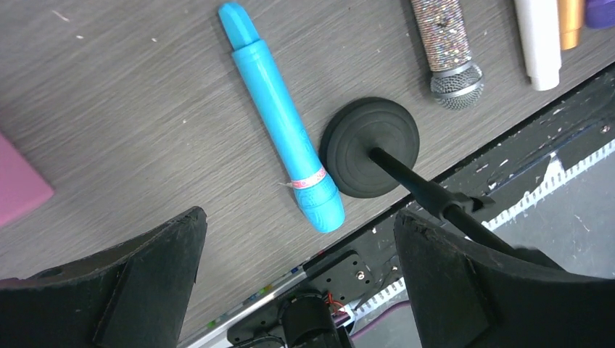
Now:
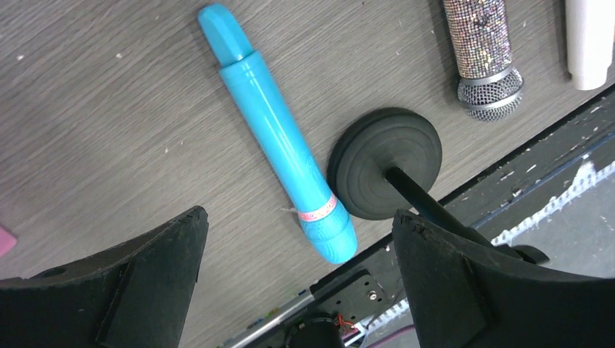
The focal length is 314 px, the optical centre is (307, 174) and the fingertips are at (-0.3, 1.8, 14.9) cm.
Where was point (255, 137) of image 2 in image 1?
[259, 113]
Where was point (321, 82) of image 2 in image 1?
[315, 71]
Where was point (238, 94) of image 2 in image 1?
[246, 73]
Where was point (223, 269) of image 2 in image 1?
[224, 237]
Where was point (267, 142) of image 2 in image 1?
[268, 117]
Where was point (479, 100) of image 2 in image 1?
[446, 89]
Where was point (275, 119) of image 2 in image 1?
[276, 96]
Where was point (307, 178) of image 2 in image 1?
[301, 150]
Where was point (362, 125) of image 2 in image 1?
[349, 109]
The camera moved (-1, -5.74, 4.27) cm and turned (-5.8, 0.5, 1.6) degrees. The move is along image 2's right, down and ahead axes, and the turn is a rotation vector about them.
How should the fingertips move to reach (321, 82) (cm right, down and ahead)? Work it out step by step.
Match in image 1: (315, 71)
Lens distortion: small
Corrected for the turn = (315, 71) rotated by (5.8, -0.5, -1.6) degrees = (309, 34)
Shift in y = 34 - 82 = -48 px
Pixels from centre = 34 - 174 = -140 px
Depth = (focal length * move down - pixels from centre * move ahead) / shift = (314 * (-5.74) - (-140) * 4.27) / (-48) = (-1802.36 - (-597.8)) / (-48) = -1204.56 / (-48) = 25.1 cm
Right of the camera = (x - centre x) * depth / focal length = (321 - 307) * 25.1 / 314 = 1.1 cm
Down from the camera = (y - centre y) * depth / focal length = (82 - 174) * 25.1 / 314 = -7.4 cm
From the fingertips = (right, down, depth) - fingertips = (1.1, -7.4, 25.1) - (-0.3, 1.8, 14.9) = (1.4, -9.2, 10.2) cm
Would the fingertips close on that exact spot? no
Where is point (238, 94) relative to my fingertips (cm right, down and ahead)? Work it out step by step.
Match in image 1: (246, 73)
Lens distortion: small
Corrected for the turn = (246, 73) rotated by (5.8, -0.5, -1.6) degrees = (237, 38)
Shift in y = 38 - 94 = -56 px
Pixels from centre = 38 - 174 = -136 px
Depth = (focal length * move down - pixels from centre * move ahead) / shift = (314 * (-5.74) - (-136) * 4.27) / (-56) = (-1802.36 - (-580.72)) / (-56) = -1221.64 / (-56) = 21.8 cm
Right of the camera = (x - centre x) * depth / focal length = (238 - 307) * 21.8 / 314 = -4.8 cm
Down from the camera = (y - centre y) * depth / focal length = (94 - 174) * 21.8 / 314 = -5.6 cm
From the fingertips = (right, down, depth) - fingertips = (-4.8, -5.6, 21.8) - (-0.3, 1.8, 14.9) = (-4.5, -7.4, 6.9) cm
Would the fingertips close on that exact spot? no
